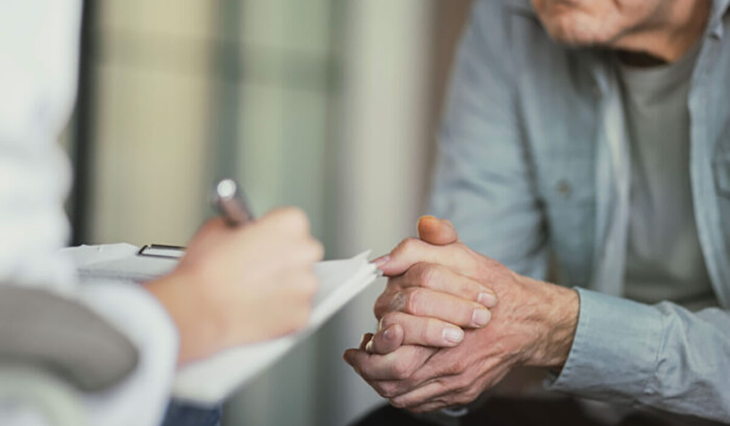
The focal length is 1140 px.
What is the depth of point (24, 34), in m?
0.740
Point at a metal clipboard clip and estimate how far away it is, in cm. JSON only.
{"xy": [162, 251], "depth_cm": 97.3}
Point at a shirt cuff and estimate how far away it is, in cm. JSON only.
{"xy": [612, 349], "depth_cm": 120.9}
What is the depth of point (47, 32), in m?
0.754
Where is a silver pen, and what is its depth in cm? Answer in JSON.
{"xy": [231, 203], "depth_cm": 78.7}
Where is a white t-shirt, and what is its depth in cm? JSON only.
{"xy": [663, 188], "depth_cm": 151.9}
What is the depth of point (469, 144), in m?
1.666
